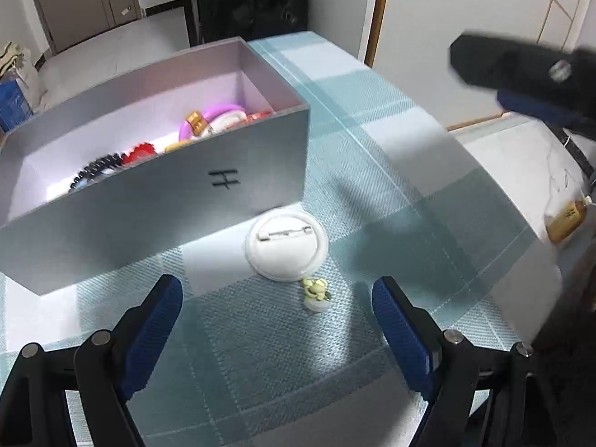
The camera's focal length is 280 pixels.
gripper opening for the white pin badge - 42 mm
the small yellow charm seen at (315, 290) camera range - 119 mm
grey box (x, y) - (168, 208)
